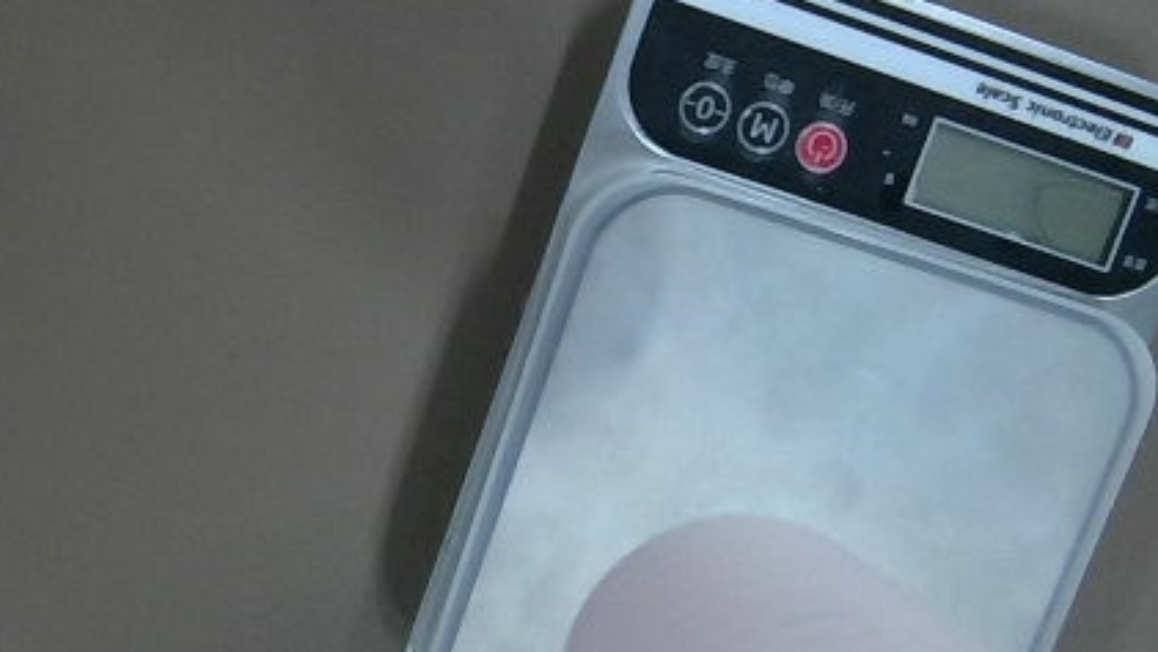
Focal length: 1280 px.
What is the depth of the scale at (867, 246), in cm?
30.4
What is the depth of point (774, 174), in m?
0.30
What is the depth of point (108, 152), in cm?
30.5
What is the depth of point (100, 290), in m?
0.31
